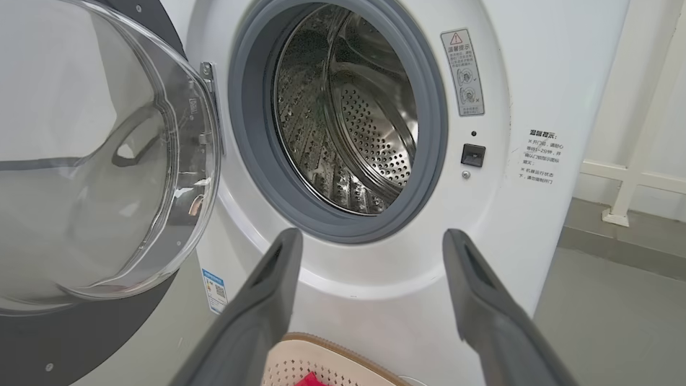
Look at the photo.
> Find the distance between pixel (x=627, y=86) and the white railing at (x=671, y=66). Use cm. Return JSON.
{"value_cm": 12.5}
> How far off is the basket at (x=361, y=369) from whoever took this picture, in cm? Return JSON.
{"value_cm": 50.5}
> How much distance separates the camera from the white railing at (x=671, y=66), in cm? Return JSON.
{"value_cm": 77.0}
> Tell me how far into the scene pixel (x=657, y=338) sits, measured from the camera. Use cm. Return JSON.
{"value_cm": 70.2}
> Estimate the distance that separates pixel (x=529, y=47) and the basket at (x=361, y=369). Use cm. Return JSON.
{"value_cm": 45.0}
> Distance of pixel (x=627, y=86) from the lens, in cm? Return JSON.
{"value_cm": 89.3}
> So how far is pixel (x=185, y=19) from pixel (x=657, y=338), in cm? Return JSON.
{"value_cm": 105.0}
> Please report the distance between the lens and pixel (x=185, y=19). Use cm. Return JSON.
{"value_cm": 46.9}
